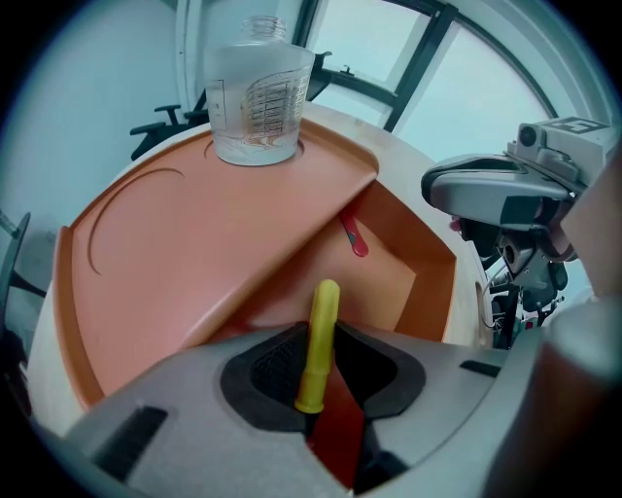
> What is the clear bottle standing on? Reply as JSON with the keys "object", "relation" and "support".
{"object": "clear bottle", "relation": "on", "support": "orange tray"}
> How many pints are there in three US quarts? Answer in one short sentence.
There are six pints in three US quarts.
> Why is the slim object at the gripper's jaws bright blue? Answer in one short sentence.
The slim object at the gripper's jaws is yellow, not blue.
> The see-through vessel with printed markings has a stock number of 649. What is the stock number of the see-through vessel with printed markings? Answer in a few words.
Stock number 649
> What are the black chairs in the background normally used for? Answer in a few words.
Sitting on
> Which one is closer to the lens, the orange container at x=194, y=243 or the slim yellow screwdriver at x=322, y=311, in this image?
the orange container
